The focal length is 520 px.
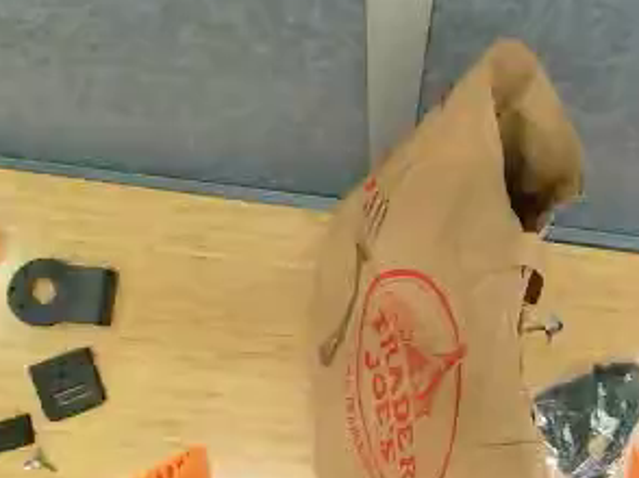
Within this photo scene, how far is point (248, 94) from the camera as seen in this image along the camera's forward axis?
0.504 m

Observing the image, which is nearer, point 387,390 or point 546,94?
point 546,94

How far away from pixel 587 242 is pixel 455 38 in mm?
411

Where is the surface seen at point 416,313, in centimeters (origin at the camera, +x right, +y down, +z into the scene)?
(7.2, 5.5, 38.2)

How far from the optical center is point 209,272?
623 millimetres

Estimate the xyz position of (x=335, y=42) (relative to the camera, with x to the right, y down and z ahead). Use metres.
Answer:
(0.015, -0.137, 0.414)

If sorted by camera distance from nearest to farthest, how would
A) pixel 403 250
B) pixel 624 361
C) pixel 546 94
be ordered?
pixel 546 94 → pixel 403 250 → pixel 624 361

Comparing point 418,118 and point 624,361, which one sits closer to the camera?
point 418,118

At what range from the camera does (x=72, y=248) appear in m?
0.646

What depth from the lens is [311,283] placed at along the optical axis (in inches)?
23.87

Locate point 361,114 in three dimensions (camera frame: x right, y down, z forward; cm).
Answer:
(4.1, -10.7, 49.5)

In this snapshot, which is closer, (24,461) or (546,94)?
(546,94)

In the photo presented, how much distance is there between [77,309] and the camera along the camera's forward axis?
0.611 meters

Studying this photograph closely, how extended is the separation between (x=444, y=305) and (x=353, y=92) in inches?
8.27

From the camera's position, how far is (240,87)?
49.7 centimetres

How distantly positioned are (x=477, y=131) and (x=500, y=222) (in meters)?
0.059

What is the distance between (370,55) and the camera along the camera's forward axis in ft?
1.355

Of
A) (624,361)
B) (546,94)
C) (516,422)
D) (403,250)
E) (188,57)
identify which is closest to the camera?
(516,422)

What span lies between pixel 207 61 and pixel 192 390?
1.067 ft

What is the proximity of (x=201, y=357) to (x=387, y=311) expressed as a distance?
0.862 feet

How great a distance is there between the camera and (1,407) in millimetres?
597

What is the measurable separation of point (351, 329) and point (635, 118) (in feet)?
0.980

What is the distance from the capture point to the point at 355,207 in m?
0.434
